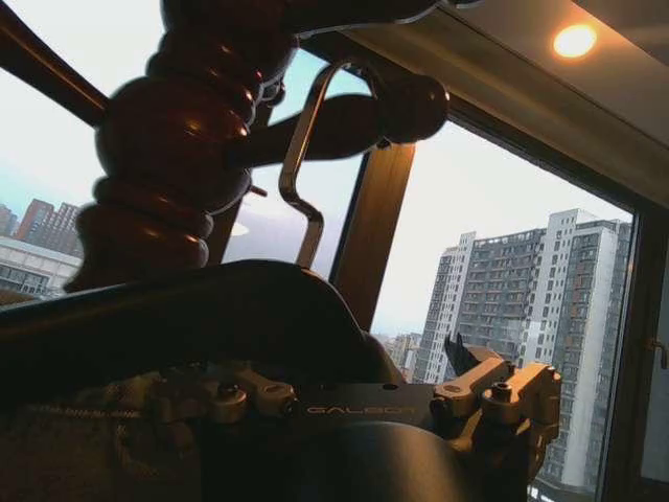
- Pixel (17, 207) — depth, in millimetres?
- Around 1101 millimetres.
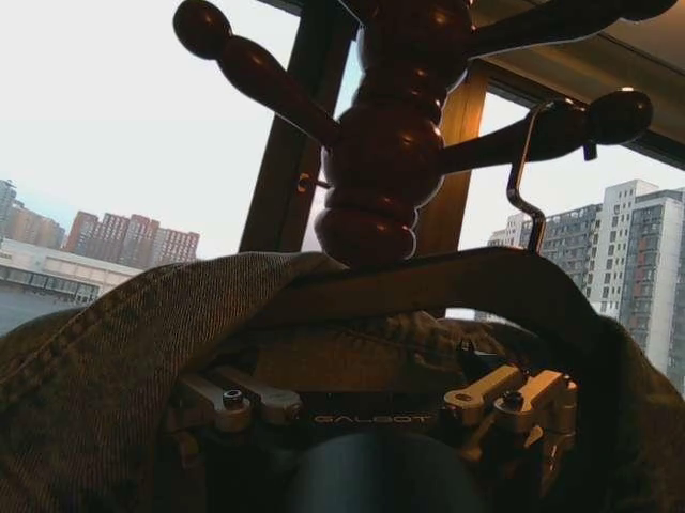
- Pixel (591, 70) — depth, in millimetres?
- Around 1452 millimetres.
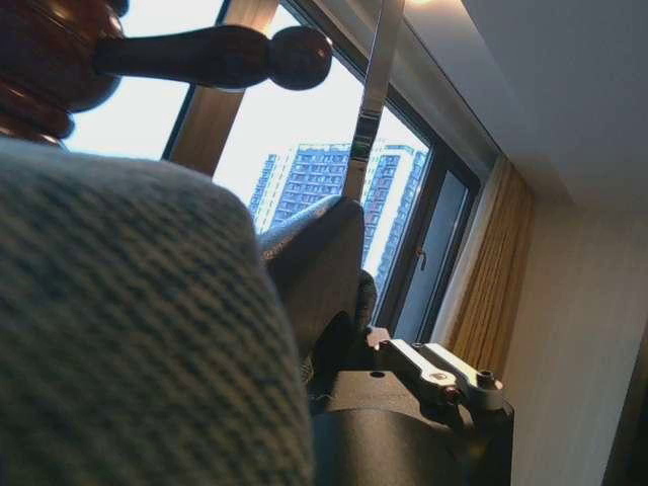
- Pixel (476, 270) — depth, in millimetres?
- Around 2183 millimetres.
